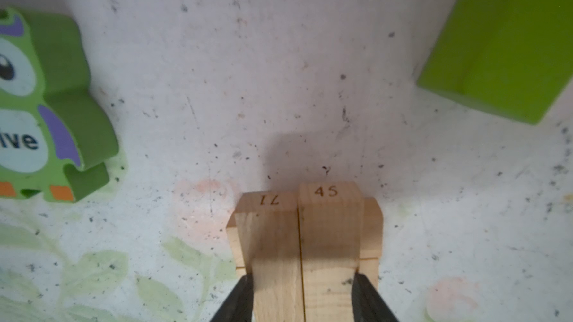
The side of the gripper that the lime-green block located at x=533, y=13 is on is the right.
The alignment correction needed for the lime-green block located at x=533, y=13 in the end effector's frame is 2.4 in to the right and 3.7 in up.
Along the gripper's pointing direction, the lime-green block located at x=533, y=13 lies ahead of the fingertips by 0.2 in.
